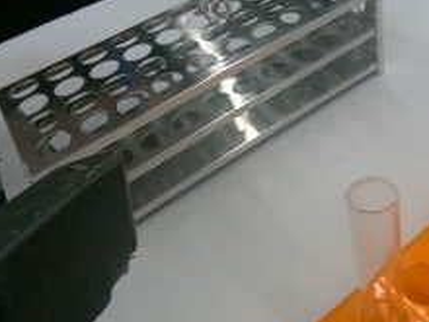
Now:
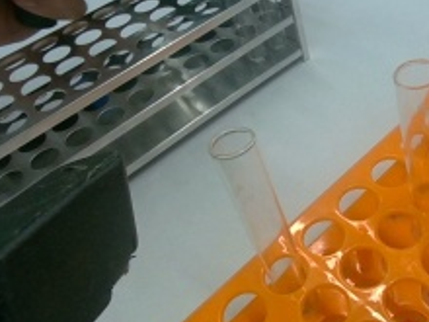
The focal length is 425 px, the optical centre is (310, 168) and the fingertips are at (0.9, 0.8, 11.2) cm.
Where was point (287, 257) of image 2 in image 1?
[387, 301]
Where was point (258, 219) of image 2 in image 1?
[373, 265]
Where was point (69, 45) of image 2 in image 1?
[149, 44]
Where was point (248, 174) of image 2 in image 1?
[376, 224]
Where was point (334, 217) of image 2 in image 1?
out of view
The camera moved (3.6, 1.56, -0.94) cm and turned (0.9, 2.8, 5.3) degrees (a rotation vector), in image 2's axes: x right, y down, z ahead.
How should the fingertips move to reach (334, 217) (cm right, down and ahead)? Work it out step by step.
Match in image 1: out of view, so can't triangulate
Depth ≈ 18.6 cm
Right of the camera = (x - centre x) · depth / focal length = (334 - 310) · 18.6 / 425 = 1.1 cm
Down from the camera = (y - centre y) · depth / focal length = (217 - 168) · 18.6 / 425 = 2.1 cm
From the fingertips = (right, down, depth) - fingertips = (1.1, 2.1, 18.6) - (0.9, 0.8, 11.2) = (0.2, 1.3, 7.4) cm
Between the fingers? no
